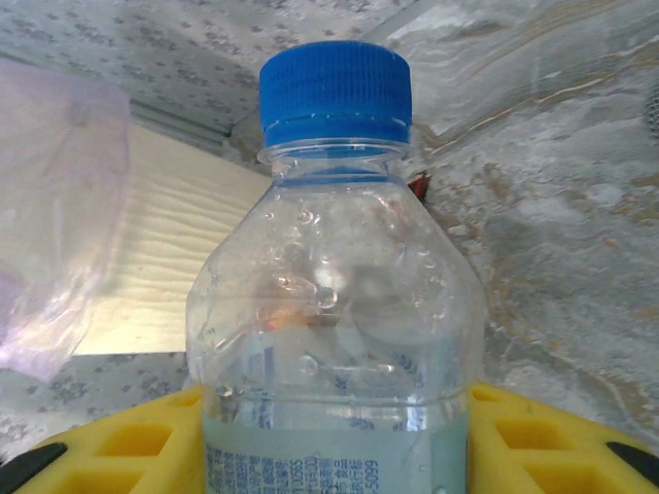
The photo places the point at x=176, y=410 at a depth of 7.5 centimeters.
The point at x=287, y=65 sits 7.9 centimeters from the camera.
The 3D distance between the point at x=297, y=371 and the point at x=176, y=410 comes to 3.0 centimeters.
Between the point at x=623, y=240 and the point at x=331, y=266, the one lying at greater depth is the point at x=623, y=240.
